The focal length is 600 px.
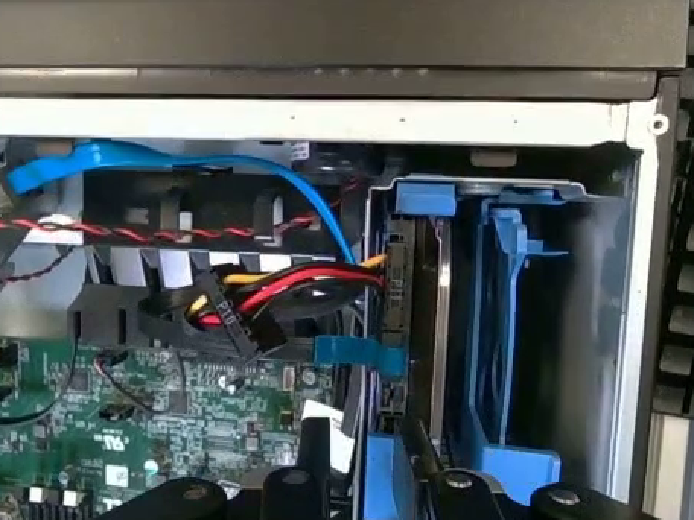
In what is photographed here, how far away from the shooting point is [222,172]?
0.746ft

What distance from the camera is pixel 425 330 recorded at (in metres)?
0.176

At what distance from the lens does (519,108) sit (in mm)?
152

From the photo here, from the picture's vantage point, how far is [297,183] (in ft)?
0.680

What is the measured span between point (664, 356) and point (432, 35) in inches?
8.35

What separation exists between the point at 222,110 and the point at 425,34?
56 mm

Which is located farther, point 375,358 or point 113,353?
point 113,353

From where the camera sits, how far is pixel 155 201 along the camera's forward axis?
0.233 m

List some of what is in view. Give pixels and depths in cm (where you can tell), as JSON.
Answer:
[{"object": "blue-framed disk", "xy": [387, 482]}, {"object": "empty blue carrier", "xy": [509, 355], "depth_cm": 19.6}]

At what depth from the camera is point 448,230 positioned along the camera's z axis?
174 millimetres

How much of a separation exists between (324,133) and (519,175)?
56 mm

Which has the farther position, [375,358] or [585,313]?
[585,313]

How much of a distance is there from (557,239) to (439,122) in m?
0.075

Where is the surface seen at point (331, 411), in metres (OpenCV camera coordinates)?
(-0.007, 0.066, 0.259)

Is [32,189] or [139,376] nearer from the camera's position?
[32,189]

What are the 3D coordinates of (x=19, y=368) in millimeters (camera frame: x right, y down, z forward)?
(-190, 63, 334)

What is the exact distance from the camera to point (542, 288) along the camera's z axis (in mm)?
219

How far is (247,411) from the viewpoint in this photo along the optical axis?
323mm
